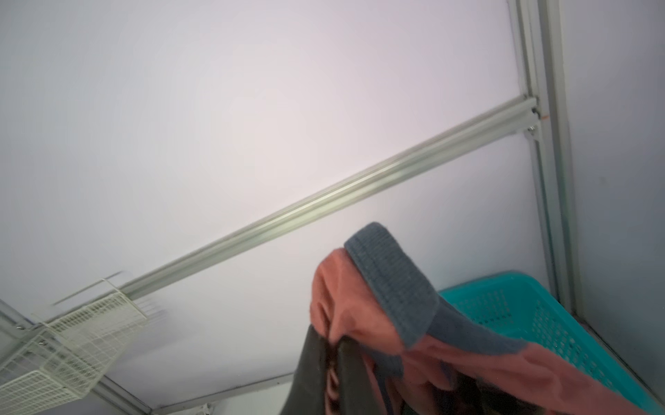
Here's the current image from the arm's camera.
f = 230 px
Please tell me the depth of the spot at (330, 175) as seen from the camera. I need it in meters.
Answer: 0.389 meters
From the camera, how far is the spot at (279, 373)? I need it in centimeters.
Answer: 65.0 centimeters
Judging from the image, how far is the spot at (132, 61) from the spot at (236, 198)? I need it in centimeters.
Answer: 22.9 centimeters
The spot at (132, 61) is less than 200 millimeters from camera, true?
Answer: no
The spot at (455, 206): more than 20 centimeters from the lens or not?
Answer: yes
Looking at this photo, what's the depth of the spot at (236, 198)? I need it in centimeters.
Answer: 41.6 centimeters
